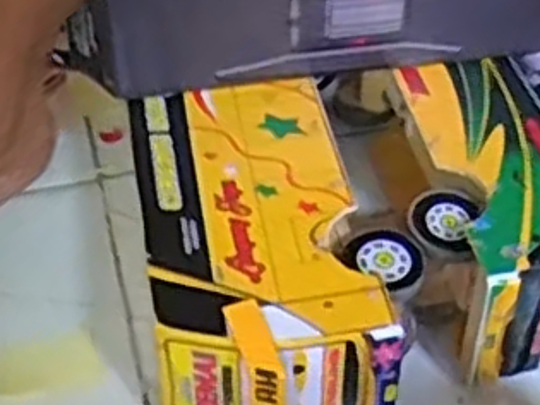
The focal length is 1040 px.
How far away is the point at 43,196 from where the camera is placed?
2.631 ft

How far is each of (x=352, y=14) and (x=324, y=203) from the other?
0.471ft

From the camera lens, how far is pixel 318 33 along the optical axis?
70.6 cm

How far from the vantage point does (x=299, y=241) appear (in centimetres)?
62.4

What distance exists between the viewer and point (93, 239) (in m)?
0.764

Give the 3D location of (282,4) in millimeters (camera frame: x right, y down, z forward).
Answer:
(8, -133, 692)

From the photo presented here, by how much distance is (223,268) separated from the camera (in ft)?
2.008

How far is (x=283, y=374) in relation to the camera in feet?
1.882

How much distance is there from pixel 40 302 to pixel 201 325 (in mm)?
184

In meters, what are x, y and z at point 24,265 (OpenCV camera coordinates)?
(-0.174, 0.044, 0.748)

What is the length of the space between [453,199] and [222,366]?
0.628 ft

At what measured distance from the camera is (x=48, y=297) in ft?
2.377

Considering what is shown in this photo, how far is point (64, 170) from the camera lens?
2.680 ft

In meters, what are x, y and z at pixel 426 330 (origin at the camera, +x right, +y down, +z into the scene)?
(0.105, 0.085, 0.703)

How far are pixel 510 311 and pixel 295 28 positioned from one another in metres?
0.235

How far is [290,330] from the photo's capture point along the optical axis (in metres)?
0.577
